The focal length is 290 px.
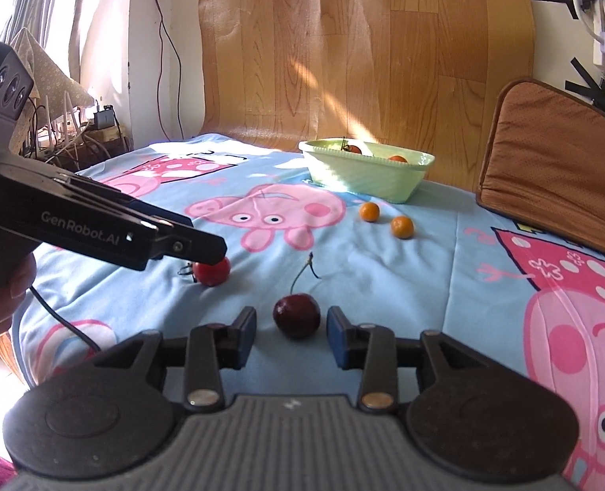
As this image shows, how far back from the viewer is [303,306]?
130 mm

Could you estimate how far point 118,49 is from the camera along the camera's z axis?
537mm

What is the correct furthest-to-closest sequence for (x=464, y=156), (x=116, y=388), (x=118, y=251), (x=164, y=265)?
1. (x=464, y=156)
2. (x=164, y=265)
3. (x=118, y=251)
4. (x=116, y=388)

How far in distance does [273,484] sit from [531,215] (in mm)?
428

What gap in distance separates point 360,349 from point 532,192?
0.479 metres

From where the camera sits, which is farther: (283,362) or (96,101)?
(96,101)

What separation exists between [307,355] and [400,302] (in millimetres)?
70

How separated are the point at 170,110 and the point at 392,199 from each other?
686mm

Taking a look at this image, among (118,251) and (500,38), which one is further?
(500,38)

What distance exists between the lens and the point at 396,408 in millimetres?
54

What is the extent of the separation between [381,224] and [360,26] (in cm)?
39.4

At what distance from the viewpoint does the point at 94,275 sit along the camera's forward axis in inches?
7.18

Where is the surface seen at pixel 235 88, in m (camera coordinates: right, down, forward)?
(-0.152, -0.361, 0.598)

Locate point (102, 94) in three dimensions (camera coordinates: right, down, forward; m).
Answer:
(-0.587, -0.449, 0.636)

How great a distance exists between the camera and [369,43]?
16.36 inches

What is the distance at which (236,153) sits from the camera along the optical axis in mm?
527

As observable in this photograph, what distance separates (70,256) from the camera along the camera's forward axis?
0.199 m

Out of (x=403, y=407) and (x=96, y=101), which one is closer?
(x=403, y=407)

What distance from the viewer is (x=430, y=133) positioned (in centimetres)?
45.1

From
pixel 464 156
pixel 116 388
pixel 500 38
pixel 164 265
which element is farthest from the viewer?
pixel 464 156

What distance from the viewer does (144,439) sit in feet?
0.134

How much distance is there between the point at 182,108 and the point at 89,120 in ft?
0.909

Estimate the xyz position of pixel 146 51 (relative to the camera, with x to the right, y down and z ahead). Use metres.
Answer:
(-0.404, -0.512, 0.568)
